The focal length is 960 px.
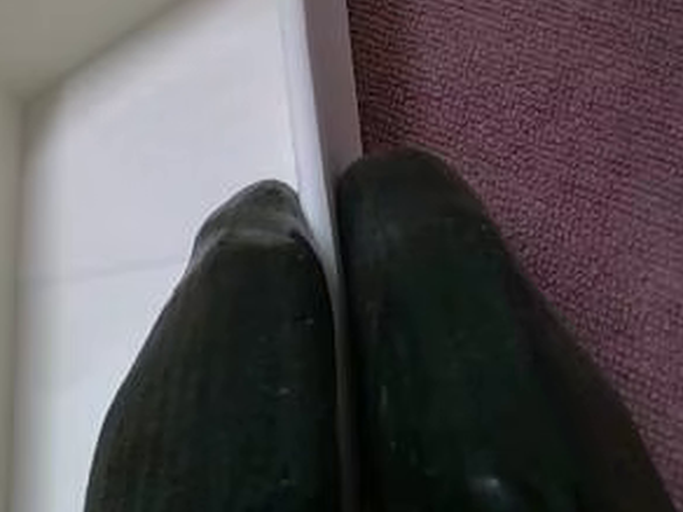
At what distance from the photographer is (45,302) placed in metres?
0.13

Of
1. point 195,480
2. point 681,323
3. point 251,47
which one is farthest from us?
point 251,47

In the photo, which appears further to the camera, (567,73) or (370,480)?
(567,73)

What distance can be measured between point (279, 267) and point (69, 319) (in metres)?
0.07

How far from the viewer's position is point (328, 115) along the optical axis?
0.335 ft

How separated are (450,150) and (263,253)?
0.05m

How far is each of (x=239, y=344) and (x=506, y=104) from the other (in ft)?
0.21

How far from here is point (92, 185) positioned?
5.37 inches

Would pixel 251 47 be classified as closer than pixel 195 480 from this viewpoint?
No

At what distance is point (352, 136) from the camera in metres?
0.11

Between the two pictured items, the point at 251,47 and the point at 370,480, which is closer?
the point at 370,480

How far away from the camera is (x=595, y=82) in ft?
0.38

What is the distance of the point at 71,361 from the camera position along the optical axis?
0.13 metres

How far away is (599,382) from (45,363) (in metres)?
0.09

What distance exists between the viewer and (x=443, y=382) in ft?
0.21

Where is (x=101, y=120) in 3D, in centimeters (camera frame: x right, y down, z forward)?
(-3.6, -2.0, 13.9)

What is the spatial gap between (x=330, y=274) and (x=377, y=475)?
2.0 cm

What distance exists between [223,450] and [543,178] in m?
0.07

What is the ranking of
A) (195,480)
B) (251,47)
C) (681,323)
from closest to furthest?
1. (195,480)
2. (681,323)
3. (251,47)

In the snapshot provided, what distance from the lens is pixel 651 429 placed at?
0.335ft

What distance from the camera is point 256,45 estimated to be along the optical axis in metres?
0.13

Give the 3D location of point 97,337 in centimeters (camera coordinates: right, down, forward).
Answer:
(-3.3, 1.1, 12.8)

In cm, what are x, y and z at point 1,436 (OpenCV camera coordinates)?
(-4.6, 2.5, 12.8)
